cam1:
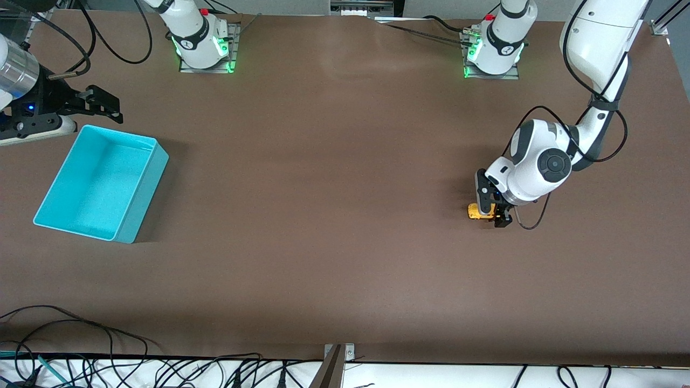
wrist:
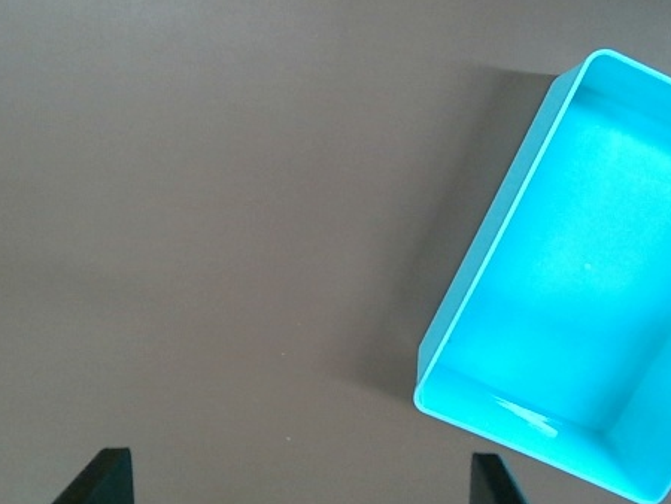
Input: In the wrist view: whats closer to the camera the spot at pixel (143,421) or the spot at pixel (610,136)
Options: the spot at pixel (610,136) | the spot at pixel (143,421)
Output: the spot at pixel (610,136)
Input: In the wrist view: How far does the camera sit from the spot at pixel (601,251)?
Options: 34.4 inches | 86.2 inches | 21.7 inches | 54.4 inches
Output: 21.7 inches
